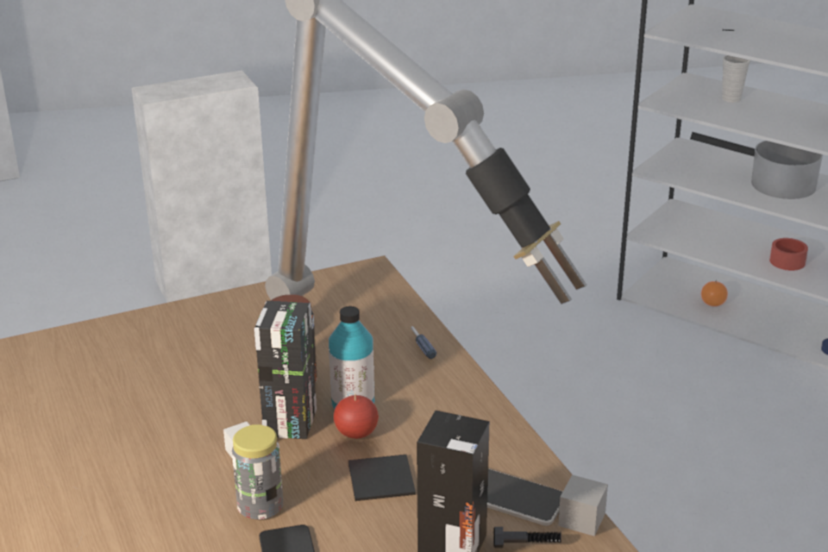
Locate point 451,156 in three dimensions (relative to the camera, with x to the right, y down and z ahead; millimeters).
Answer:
(131, -417, 4440)

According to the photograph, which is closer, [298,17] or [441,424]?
[441,424]

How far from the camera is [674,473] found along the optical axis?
9.611ft

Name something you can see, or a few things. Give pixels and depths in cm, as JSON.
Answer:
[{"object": "bottle", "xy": [351, 358], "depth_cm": 190.3}, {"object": "tile", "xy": [381, 477], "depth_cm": 181.6}]

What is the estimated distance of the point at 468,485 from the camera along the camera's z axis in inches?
62.58

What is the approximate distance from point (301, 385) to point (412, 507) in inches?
9.65

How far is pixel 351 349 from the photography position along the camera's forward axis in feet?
6.226

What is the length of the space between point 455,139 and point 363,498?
516 millimetres

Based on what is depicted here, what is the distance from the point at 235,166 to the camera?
3.480 meters

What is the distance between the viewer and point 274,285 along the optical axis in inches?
82.08

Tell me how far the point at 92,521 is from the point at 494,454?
22.76 inches

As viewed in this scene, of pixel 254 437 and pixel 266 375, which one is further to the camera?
pixel 266 375

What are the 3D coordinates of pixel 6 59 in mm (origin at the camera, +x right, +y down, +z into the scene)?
(-1506, -802, 4700)

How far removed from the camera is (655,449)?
300.7 cm

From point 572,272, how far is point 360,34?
0.439 metres

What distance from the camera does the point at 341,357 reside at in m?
1.906

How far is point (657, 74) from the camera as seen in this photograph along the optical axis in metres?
5.100

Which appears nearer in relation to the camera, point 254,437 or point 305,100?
point 254,437
